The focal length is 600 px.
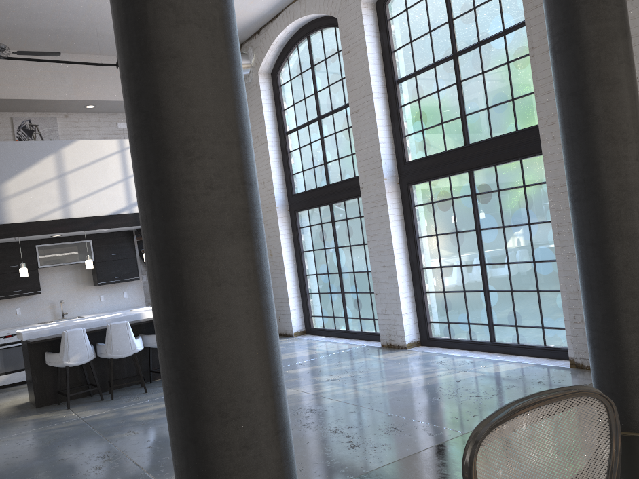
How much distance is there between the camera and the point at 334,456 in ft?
14.4

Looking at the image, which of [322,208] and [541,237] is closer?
[541,237]

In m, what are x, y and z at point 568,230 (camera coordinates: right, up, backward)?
(2.43, 0.09, -5.94)

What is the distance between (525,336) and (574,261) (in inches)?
52.0

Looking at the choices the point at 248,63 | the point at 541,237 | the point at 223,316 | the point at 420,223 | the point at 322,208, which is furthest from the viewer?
the point at 248,63

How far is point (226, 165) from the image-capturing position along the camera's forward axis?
244 cm

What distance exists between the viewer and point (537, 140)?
6422 millimetres

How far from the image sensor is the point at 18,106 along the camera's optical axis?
10.3 metres

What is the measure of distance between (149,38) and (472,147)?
539 centimetres

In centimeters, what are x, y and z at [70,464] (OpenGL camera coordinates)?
(-210, -190, -501)

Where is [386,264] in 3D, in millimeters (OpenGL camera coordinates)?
(917, -353, -8317)

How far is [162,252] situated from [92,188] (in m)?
6.76

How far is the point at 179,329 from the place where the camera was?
2.39 metres

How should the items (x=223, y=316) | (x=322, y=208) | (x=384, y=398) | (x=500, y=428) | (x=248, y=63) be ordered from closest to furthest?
(x=500, y=428), (x=223, y=316), (x=384, y=398), (x=322, y=208), (x=248, y=63)

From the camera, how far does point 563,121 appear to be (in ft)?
14.2

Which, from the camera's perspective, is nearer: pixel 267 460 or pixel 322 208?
pixel 267 460

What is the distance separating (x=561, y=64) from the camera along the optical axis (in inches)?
168

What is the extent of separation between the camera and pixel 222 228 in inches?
94.7

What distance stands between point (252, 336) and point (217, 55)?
1.15 metres

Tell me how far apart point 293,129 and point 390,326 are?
4056mm

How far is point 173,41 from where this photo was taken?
7.83 feet

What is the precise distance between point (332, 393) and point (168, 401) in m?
3.96

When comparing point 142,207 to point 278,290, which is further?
point 278,290
